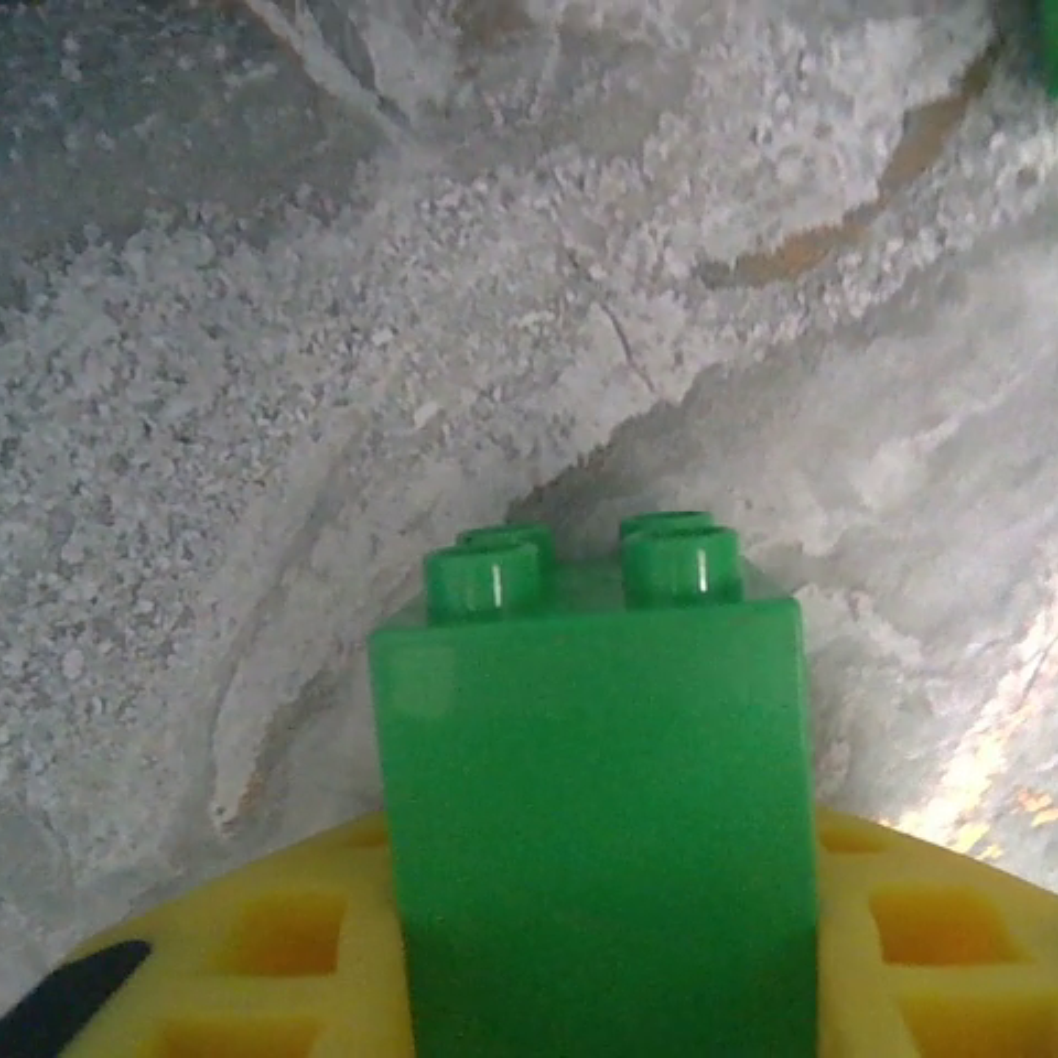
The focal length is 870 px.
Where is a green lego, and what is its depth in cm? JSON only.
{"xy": [594, 721], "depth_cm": 5.9}
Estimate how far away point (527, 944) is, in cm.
6.1
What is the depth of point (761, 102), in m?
0.090
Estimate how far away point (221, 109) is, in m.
0.090
